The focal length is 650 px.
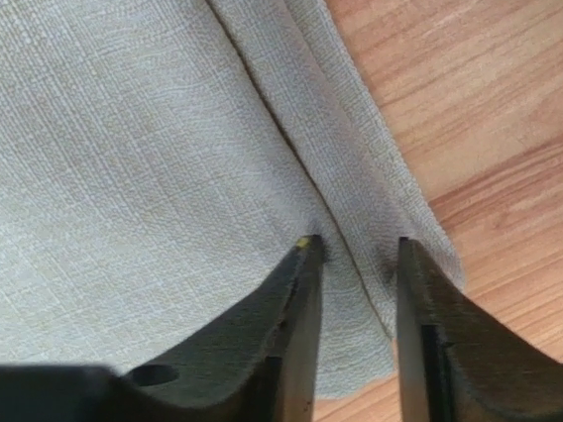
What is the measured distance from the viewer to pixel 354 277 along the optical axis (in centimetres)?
16.6

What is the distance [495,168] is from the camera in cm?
15.6

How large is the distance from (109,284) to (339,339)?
61mm

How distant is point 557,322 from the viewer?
17.7 centimetres

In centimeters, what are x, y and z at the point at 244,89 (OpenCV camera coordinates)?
(-0.8, -2.7, 14.6)

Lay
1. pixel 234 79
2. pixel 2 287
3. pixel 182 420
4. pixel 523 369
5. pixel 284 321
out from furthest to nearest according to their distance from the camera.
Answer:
pixel 2 287 → pixel 234 79 → pixel 284 321 → pixel 523 369 → pixel 182 420

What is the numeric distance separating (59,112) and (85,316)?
5.5cm

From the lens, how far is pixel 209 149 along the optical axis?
0.153 m

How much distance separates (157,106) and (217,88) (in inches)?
0.57

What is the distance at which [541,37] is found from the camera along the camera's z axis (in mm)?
141

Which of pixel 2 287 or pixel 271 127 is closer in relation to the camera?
pixel 271 127

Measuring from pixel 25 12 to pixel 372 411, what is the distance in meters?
0.139

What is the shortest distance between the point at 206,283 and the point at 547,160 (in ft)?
0.303

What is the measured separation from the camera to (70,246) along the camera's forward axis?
0.546 ft

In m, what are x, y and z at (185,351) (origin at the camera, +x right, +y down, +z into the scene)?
(-0.012, 0.018, 0.086)

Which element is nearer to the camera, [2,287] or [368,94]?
[368,94]

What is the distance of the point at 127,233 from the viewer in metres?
0.165

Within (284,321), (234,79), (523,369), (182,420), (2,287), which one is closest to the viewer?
(182,420)

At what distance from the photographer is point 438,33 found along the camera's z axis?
0.141 meters

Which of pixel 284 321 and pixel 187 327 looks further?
pixel 187 327

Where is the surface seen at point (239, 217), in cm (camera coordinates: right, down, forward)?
(-1.0, 0.1, 16.1)

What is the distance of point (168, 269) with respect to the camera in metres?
0.169

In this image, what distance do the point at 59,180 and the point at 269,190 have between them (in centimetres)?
4.9
